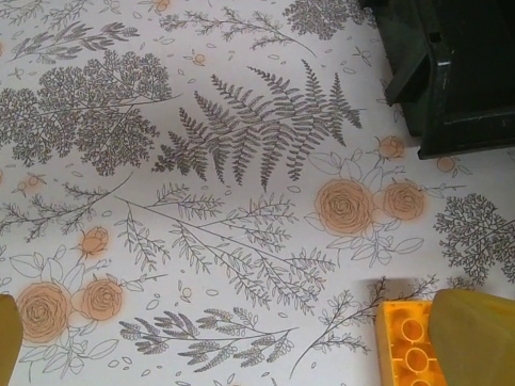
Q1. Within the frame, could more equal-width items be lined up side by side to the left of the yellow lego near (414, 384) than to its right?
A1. Yes

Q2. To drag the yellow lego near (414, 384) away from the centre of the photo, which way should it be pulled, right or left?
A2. Right

